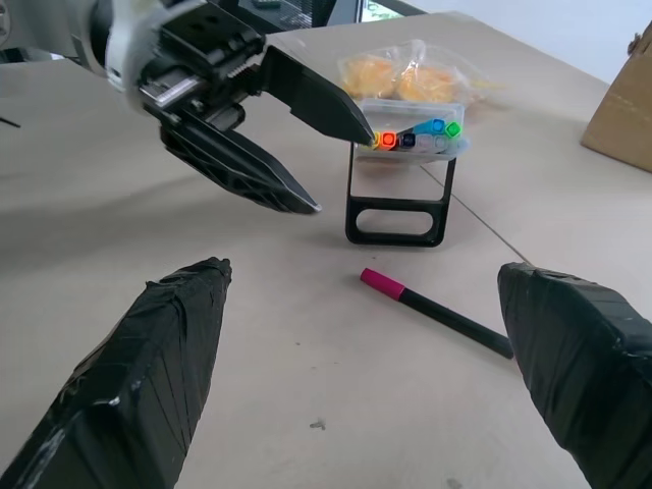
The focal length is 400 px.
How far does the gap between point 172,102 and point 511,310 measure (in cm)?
16.6

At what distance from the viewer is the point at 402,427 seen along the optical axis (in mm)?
217

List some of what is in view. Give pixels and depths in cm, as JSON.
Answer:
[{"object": "pen holder", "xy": [403, 183], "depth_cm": 37.5}]

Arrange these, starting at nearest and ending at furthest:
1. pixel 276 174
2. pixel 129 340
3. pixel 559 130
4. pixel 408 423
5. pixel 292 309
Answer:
pixel 129 340 < pixel 276 174 < pixel 408 423 < pixel 292 309 < pixel 559 130

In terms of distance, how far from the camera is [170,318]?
68mm

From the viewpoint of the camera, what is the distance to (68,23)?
0.662 ft

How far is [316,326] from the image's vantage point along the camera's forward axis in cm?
26.2

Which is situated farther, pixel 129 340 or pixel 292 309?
pixel 292 309

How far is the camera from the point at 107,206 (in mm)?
329

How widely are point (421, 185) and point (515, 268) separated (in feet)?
0.955

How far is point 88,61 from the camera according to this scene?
21.4cm

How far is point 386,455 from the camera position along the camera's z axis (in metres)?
0.206

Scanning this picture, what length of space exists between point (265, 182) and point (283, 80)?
3.27 inches

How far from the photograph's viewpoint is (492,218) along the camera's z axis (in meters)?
0.347

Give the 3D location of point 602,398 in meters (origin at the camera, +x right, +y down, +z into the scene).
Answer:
(0.045, 0.025, 0.063)

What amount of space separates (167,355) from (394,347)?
0.206 metres

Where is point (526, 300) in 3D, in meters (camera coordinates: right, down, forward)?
(0.045, 0.012, 0.087)

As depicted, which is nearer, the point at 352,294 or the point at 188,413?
the point at 188,413
